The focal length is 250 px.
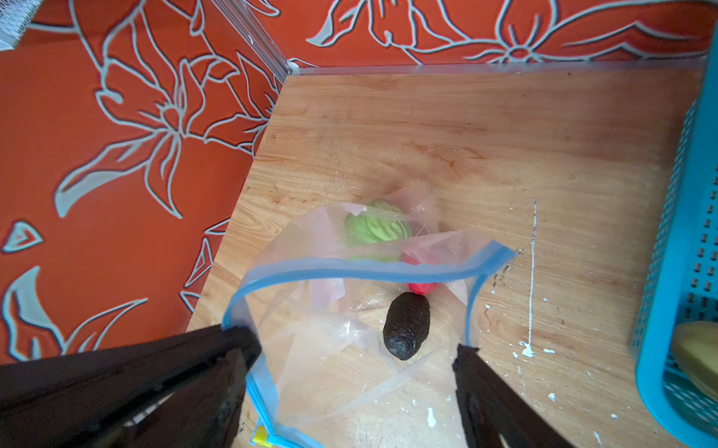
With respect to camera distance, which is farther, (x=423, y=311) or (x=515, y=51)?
(x=515, y=51)

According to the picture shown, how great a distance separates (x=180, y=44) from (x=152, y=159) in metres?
0.206

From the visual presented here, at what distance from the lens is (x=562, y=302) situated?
29.5cm

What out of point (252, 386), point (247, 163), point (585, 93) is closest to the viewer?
point (252, 386)

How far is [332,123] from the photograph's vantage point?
51.4 cm

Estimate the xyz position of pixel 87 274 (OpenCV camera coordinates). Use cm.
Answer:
(-43.9, 9.2, 41.9)

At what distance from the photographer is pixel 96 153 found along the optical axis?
1.304 feet

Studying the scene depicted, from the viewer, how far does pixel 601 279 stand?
0.286m

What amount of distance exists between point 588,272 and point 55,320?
29.94 inches

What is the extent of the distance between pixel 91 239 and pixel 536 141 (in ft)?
2.312

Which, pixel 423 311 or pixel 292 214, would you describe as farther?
pixel 292 214

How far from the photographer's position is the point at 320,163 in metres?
0.500

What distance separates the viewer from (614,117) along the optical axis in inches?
12.66

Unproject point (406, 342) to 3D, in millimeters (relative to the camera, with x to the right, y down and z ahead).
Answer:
(62, 131, 277)

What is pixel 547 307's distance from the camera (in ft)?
0.983

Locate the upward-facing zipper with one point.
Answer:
(350,267)

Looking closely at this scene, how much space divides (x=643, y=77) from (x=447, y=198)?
0.897 feet

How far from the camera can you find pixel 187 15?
45.9cm
